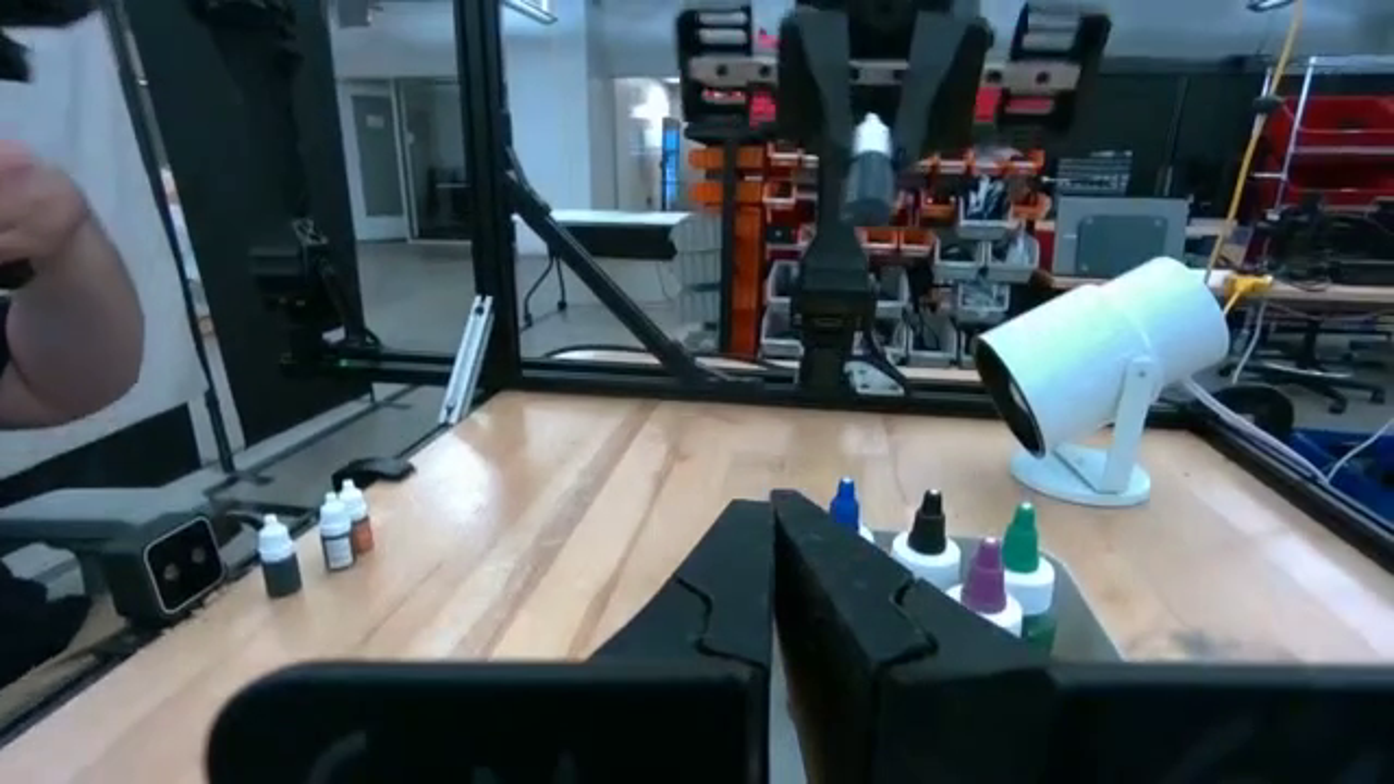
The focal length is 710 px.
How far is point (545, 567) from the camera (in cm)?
45.6
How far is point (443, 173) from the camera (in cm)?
462.7
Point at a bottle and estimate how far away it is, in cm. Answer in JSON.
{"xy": [273, 536], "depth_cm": 41.0}
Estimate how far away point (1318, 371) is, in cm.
320.8
